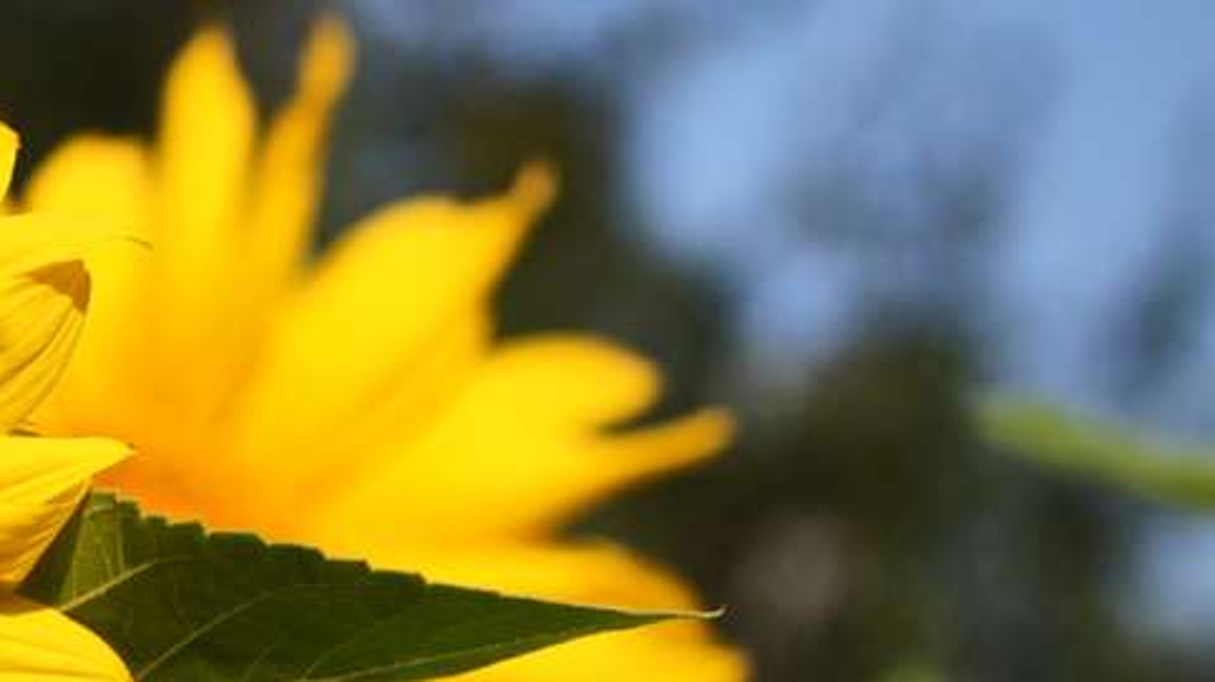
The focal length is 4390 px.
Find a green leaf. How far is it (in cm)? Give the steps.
Location: (277, 615)
Edges: (21, 590), (685, 615)
Size in pixels = √((685 - 21)² + (615 - 590)²) = 664 px
Physical size ≈ 8.3 cm
Distance from the camera = focal length · physical size / size in pixels = 4390 · 8.3 / 664 = 54.9 cm
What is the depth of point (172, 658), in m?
0.55
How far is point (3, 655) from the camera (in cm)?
54.9
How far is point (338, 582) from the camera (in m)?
0.54
